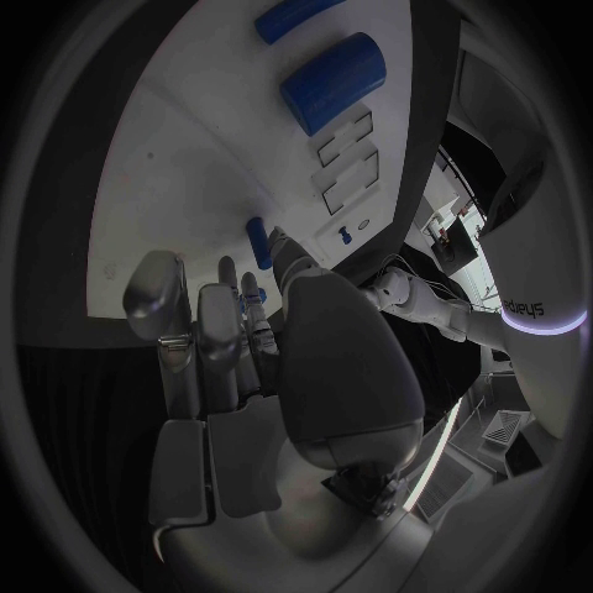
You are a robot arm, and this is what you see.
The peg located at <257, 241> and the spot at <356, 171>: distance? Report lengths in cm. Roughly 10.9 centimetres.
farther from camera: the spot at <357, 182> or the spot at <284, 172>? My answer is the spot at <357, 182>.
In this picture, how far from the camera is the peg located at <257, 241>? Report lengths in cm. 13.4 centimetres, roughly.
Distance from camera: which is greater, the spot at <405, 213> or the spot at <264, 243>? The spot at <405, 213>.
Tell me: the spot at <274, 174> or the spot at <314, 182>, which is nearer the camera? The spot at <274, 174> sits closer.
